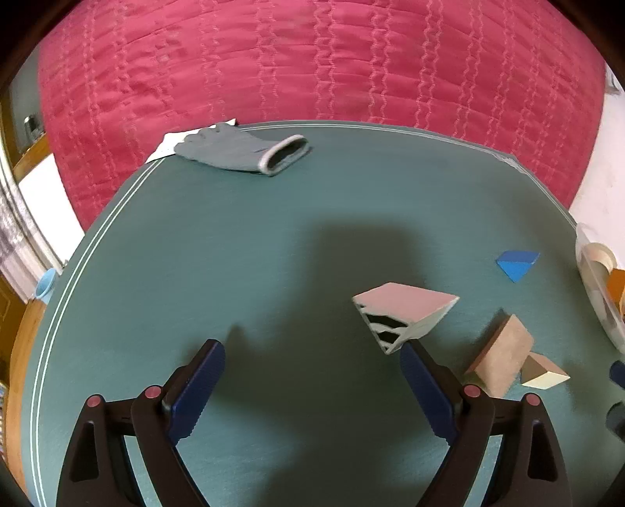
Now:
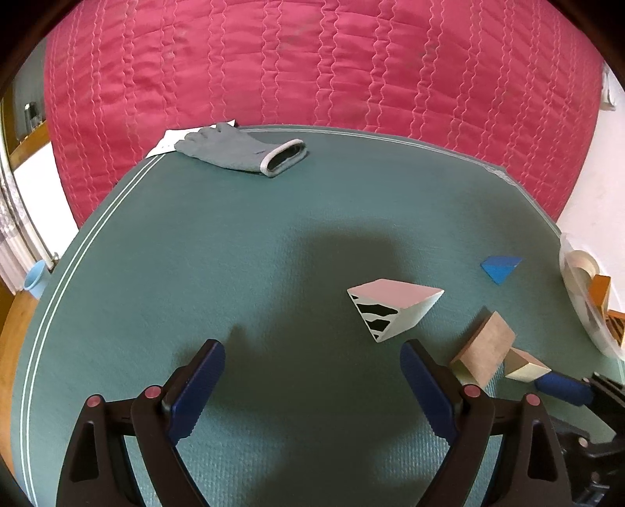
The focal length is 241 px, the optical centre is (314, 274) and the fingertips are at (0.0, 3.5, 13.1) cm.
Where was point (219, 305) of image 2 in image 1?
[219, 306]
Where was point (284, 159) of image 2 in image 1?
[285, 156]
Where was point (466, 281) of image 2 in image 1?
[480, 281]
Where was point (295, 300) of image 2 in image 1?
[296, 304]
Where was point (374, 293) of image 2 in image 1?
[382, 302]
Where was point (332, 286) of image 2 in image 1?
[336, 293]
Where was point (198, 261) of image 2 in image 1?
[196, 267]
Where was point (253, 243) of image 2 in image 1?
[251, 247]
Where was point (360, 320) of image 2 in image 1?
[366, 328]
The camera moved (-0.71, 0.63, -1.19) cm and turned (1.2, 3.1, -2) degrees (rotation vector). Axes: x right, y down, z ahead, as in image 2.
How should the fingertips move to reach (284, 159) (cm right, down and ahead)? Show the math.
In image 1: (285, 156)
Lens distortion: small
Without the rotation = (285, 156) rotated by (-1.2, -3.1, 2) degrees = (276, 160)
Parallax in x = 276 - 284 = -8 px, too small to triangulate
Depth: about 25.9 cm
Right of the camera: about -3.5 cm
Down from the camera: about -13.5 cm
From the fingertips = (right, down, depth) - fingertips = (-3.5, -13.5, 25.9) - (0.0, 3.5, 13.1) = (-3.5, -17.0, 12.8) cm
Between the fingers? no
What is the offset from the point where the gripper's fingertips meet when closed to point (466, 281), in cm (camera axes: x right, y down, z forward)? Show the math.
In image 1: (480, 281)
Lens distortion: noticeable, but triangulation still works here
Without the rotation = (480, 281) rotated by (-1.2, -3.1, 2) degrees = (461, 291)
Parallax in y = 291 - 281 = 10 px
Pixels from centre = 291 - 274 = 17 px
Depth = (focal length * move down - pixels from centre * move ahead) / parallax = (241 * 0.63 - 17 * (-1.19)) / 10 = (151.83 - (-20.23)) / 10 = 172.06 / 10 = 17.2 cm
Right of the camera: about 12.6 cm
Down from the camera: about 0.6 cm
From the fingertips = (right, down, depth) - fingertips = (12.6, 0.6, 17.2) - (0.0, 3.5, 13.1) = (12.6, -2.9, 4.1) cm
Between the fingers? no
